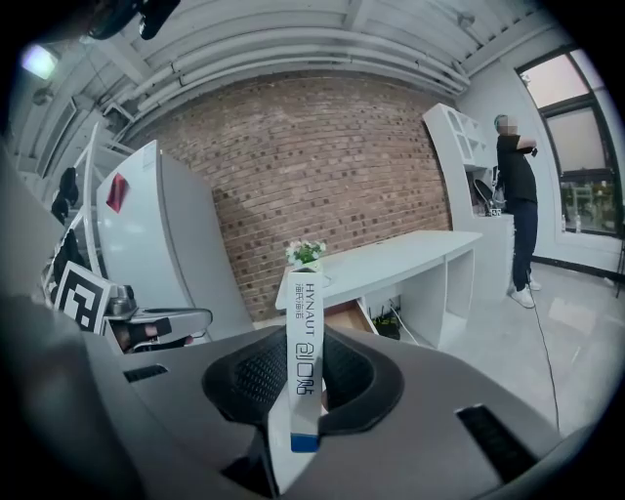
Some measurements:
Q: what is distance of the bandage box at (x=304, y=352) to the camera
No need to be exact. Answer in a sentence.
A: The bandage box at (x=304, y=352) sits about 9 centimeters away.
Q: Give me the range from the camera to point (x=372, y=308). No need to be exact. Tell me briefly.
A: About 114 centimeters from the camera.
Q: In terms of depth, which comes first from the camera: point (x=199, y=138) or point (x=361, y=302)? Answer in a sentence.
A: Point (x=361, y=302) is closer.
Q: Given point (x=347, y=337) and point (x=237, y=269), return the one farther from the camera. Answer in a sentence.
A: Point (x=237, y=269) is further away.
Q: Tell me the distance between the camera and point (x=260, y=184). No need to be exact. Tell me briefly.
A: Roughly 97 centimeters.
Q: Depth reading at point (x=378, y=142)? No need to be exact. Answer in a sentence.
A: Point (x=378, y=142) sits about 103 centimeters away.
